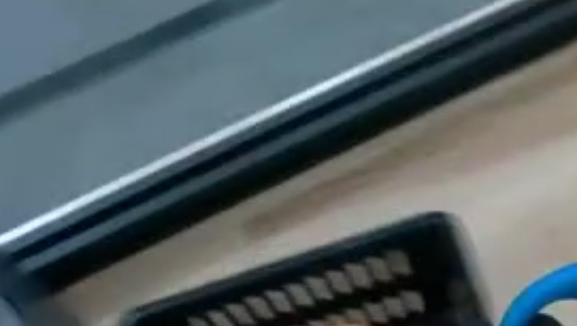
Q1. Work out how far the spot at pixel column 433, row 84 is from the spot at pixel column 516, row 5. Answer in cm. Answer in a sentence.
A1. The distance from the spot at pixel column 433, row 84 to the spot at pixel column 516, row 5 is 5.5 centimetres.

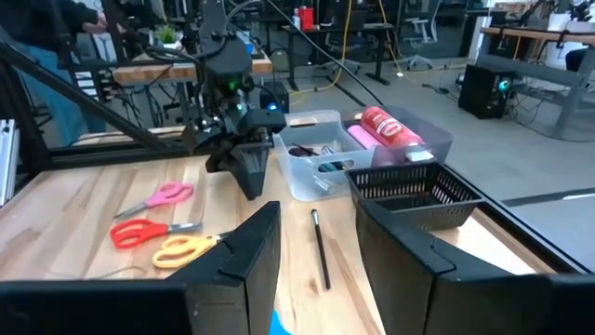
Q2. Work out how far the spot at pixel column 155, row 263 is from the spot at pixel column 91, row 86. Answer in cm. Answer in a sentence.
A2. The distance from the spot at pixel column 155, row 263 to the spot at pixel column 91, row 86 is 158.5 centimetres.

